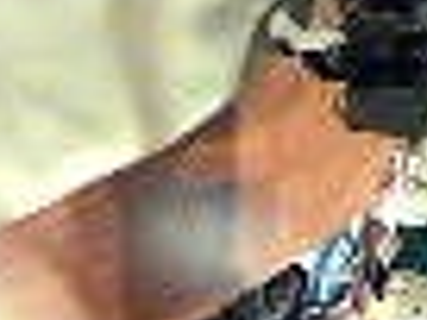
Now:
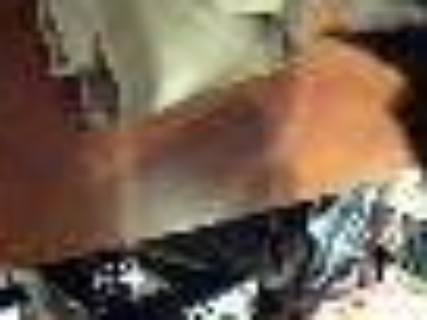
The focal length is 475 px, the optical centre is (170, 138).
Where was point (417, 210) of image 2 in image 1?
[412, 217]
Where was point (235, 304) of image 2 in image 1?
out of view
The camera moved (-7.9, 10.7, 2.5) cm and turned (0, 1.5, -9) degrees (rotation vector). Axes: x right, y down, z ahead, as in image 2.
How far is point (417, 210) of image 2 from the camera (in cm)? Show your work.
Same point in image 1: (412, 217)
Lens distortion: too large to triangulate
Estimated depth ≈ 110.3 cm
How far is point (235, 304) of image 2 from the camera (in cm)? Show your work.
Same point in image 1: out of view, so can't triangulate
Estimated depth ≈ 50.1 cm
